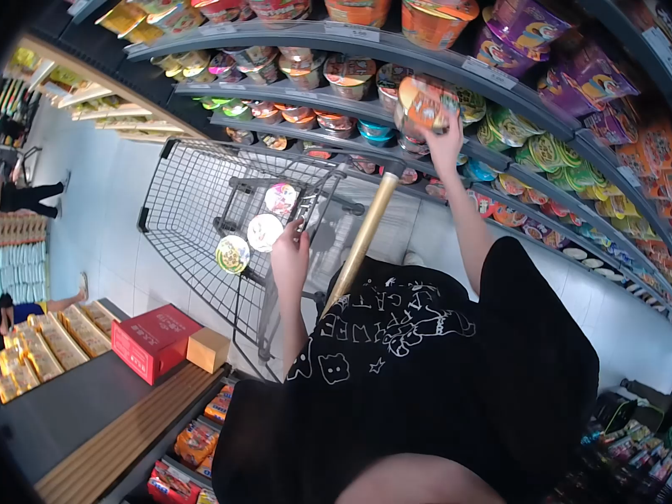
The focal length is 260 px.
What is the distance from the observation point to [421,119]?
1.430 ft

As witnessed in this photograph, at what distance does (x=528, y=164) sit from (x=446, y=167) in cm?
38.7

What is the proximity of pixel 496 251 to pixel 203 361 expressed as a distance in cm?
151.2

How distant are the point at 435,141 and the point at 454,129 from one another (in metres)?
0.047

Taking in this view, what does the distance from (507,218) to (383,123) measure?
0.904 meters

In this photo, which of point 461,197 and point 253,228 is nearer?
point 461,197

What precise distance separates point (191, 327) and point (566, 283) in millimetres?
2683

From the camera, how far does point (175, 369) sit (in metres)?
1.130

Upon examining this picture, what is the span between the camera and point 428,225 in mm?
1360

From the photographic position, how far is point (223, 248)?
2.935 feet

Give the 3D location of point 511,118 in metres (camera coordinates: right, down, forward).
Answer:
(0.400, -0.313, 0.434)

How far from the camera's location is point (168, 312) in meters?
1.404

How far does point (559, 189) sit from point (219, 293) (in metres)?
1.136

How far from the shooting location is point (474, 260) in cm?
41.1

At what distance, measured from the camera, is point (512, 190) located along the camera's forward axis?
2.678ft

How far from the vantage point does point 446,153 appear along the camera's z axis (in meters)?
0.439

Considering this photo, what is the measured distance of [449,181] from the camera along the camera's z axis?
0.436 metres

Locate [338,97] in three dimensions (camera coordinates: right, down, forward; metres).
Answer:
(0.001, -0.444, 0.649)

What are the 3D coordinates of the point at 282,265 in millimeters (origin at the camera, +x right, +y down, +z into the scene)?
(-84, 21, 401)
